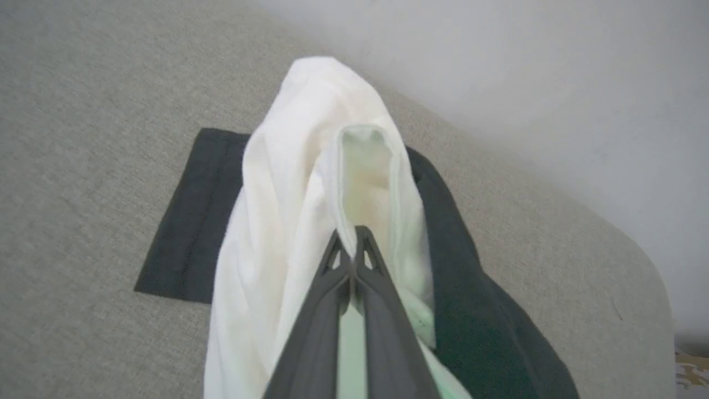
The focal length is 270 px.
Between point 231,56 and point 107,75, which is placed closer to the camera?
point 107,75

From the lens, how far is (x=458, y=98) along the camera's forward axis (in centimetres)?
34.3

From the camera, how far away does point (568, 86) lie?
272 millimetres

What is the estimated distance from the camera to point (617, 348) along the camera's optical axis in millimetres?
219

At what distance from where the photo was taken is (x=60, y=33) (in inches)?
7.00

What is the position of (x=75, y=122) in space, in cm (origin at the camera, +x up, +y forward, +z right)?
(4.6, 15.7, -16.5)

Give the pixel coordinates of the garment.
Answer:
(276, 194)

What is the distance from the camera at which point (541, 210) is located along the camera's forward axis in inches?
9.97

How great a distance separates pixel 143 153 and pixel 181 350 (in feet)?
0.372

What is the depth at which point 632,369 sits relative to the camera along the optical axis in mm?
217

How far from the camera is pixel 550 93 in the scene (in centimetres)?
28.6

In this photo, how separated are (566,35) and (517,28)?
1.65 inches

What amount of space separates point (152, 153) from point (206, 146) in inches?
1.19

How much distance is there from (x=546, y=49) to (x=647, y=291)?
266 millimetres

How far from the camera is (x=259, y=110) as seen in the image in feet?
0.654

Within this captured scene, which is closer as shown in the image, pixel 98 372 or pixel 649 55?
pixel 98 372

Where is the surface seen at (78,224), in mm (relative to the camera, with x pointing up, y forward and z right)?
(-13, 138, -143)

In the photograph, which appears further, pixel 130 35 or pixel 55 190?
pixel 130 35
